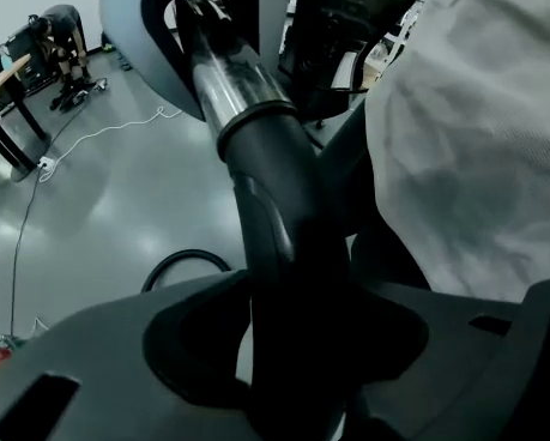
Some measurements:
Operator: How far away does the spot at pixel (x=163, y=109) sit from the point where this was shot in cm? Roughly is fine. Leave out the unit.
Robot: 117
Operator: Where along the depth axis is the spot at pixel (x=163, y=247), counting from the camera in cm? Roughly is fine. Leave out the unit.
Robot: 83
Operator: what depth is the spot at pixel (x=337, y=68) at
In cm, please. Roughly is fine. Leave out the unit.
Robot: 51
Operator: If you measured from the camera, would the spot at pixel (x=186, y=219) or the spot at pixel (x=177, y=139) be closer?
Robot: spot at pixel (x=186, y=219)
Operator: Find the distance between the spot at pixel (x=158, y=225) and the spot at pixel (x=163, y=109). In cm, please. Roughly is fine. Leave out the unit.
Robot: 101
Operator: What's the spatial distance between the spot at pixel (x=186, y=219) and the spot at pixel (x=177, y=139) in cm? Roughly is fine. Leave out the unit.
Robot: 60
